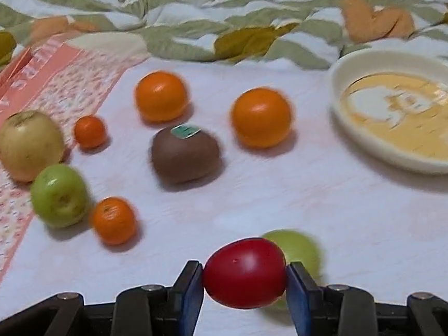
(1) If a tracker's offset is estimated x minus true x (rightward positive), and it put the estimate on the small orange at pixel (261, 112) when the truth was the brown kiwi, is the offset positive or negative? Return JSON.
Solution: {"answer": "positive"}
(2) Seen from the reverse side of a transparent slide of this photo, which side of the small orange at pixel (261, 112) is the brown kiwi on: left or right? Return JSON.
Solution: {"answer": "right"}
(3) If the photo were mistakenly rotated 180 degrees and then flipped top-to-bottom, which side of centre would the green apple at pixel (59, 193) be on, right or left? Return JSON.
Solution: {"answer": "right"}
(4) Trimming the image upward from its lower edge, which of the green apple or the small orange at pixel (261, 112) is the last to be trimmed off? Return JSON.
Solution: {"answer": "the small orange"}
